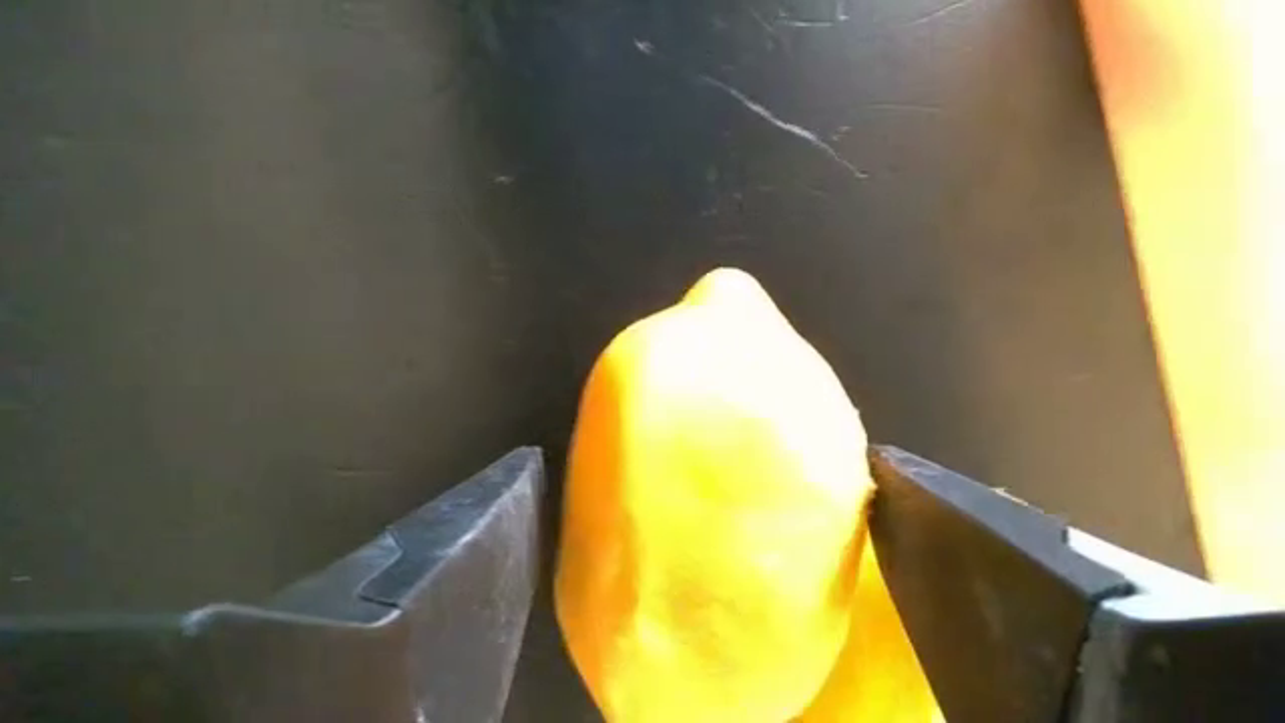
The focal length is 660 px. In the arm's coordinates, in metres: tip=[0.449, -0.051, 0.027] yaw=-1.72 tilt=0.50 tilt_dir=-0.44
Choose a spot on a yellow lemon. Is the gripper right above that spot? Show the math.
Yellow lemon: pixel (713, 505)
Spot straight below the gripper: (716, 476)
Gap right in the picture ≈ -0.004 m
Gap up in the picture ≈ -0.004 m
Picture right, in the arm's axes = (cos(yaw), sin(yaw)) = (cos(-1.72), sin(-1.72)) = (-0.149, -0.989)
Picture up, in the arm's axes = (-sin(yaw), cos(yaw)) = (0.989, -0.149)
Move = gap right × picture right + gap up × picture up = -0.004 × (-0.149, -0.989) + (-0.004) × (0.989, -0.149) = (-0.003, 0.005) m
New position = tip + move = (0.449, -0.051) + (-0.003, 0.005) = (0.446, -0.046) m
Distance to move = √((-0.003)² + 0.005²) = 0.006 m
Lined up (within 0.02 m)? 0.006 < 0.02, so yes
